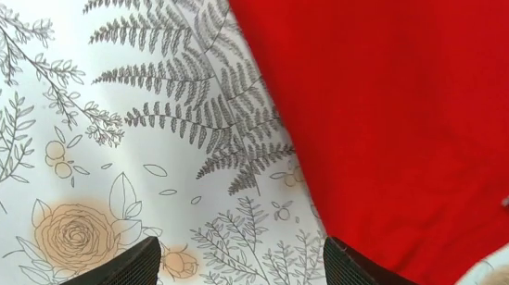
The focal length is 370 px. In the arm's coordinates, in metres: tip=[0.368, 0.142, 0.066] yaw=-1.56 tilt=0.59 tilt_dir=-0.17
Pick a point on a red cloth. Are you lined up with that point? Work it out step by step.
Red cloth: pixel (401, 74)
Where the gripper would land: (230, 205)
Offset right in the image ≈ 0.085 m
Offset up in the image ≈ 0.068 m
Image right, in the arm's axes = (cos(yaw), sin(yaw)) = (cos(-1.56), sin(-1.56)) = (0.011, -1.000)
Image up, in the arm's axes = (-sin(yaw), cos(yaw)) = (1.000, 0.011)
Move = offset right × image right + offset up × image up = 0.085 × (0.011, -1.000) + 0.068 × (1.000, 0.011) = (0.069, -0.084) m
New position = tip + move = (0.368, 0.142) + (0.069, -0.084) = (0.437, 0.058) m
Distance to move = √(0.069² + (-0.084)²) = 0.109 m
Lined up (within 0.02 m)? 0.109 ≥ 0.02, so no
